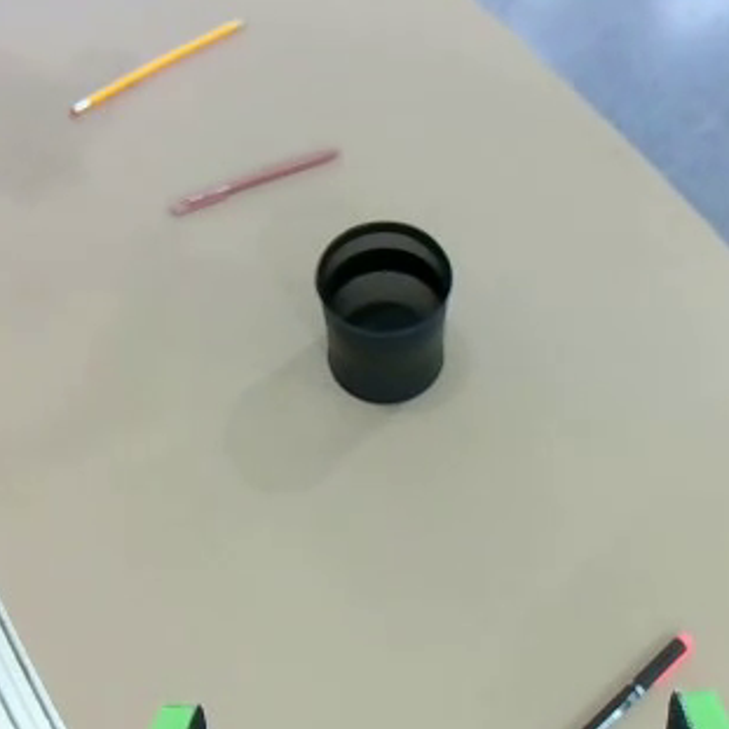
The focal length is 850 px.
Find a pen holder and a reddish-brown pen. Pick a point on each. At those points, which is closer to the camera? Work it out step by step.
Pen holder: at (385, 275), depth ≈ 55.2 cm
Reddish-brown pen: at (308, 162), depth ≈ 65.3 cm
Depths: 55.2 < 65.3
Closer: pen holder
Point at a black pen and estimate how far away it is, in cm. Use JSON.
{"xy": [676, 650], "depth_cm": 52.0}
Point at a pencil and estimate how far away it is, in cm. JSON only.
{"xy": [233, 24], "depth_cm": 71.0}
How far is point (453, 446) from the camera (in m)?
0.574
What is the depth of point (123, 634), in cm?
52.3
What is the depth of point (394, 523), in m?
0.554
